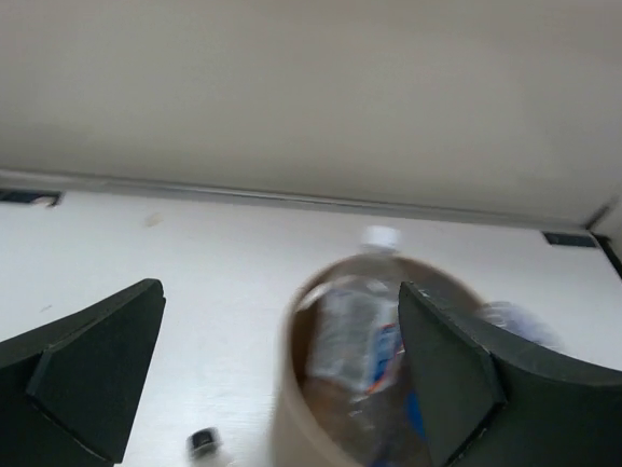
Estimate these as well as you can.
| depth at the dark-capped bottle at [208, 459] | 43.5 centimeters |
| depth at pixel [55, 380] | 8.3 centimeters |
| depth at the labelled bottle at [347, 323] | 32.9 centimeters |
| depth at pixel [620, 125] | 71.0 centimeters |
